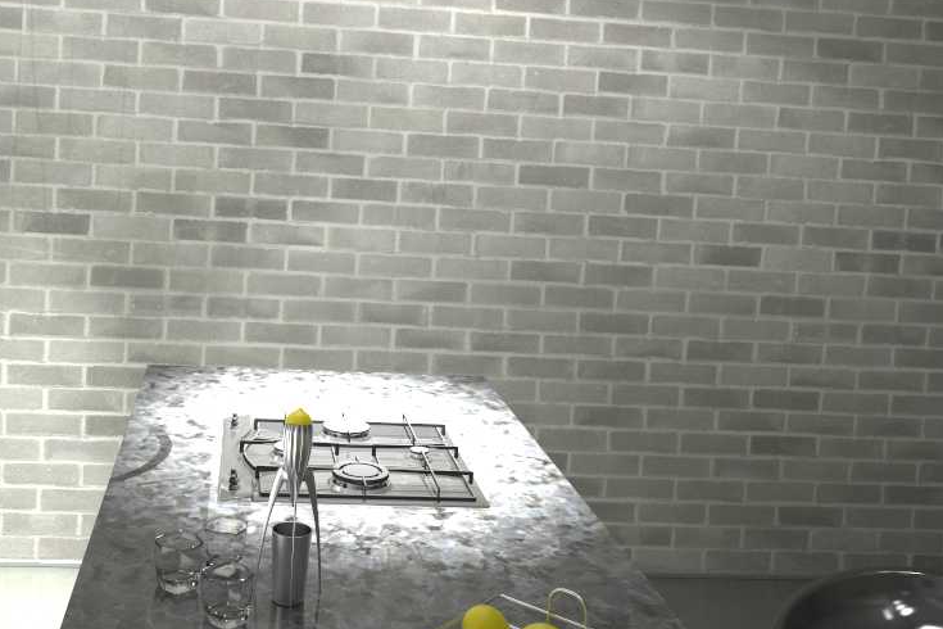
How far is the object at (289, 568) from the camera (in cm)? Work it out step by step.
Edges: (292, 521), (289, 606)
Physical size: about 12.6 cm
Apparent size = sqrt((292 - 289)^2 + (606 - 521)^2) = 85 px
Focal length: about 1140 px
Distance from the camera = focal length * physical size / apparent size = 1140 * 12.6 / 85 = 169.0 cm
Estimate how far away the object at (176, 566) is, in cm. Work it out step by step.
Edges: (178, 530), (178, 595)
Physical size: about 9.7 cm
Apparent size = 595 - 530 = 65 px
Distance from the camera = focal length * physical size / apparent size = 1140 * 9.7 / 65 = 170.1 cm
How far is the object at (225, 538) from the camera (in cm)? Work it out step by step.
Edges: (225, 516), (225, 563)
Physical size: about 7.2 cm
Apparent size = 563 - 516 = 47 px
Distance from the camera = focal length * physical size / apparent size = 1140 * 7.2 / 47 = 174.6 cm
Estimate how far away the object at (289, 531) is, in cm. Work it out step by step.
Edges: (309, 417), (275, 603)
Physical size: about 28.0 cm
Apparent size = sqrt((309 - 275)^2 + (603 - 417)^2) = 189 px
Distance from the camera = focal length * physical size / apparent size = 1140 * 28.0 / 189 = 168.9 cm
